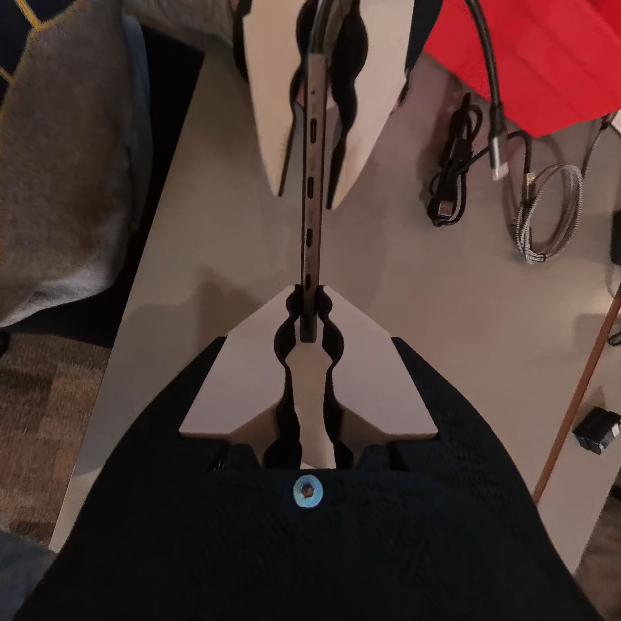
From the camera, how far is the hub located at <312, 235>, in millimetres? Around 119 mm.
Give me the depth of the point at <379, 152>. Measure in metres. 0.261 m or so.
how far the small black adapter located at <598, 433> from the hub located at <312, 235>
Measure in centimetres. Estimated: 52.8 cm.
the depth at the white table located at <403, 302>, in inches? The white table located at <403, 302> sits about 11.4 in away.
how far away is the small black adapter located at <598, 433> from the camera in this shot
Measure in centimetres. It's roughly 37.4 cm from the lens.
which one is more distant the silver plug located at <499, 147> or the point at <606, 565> The point at <606, 565> sits farther back.
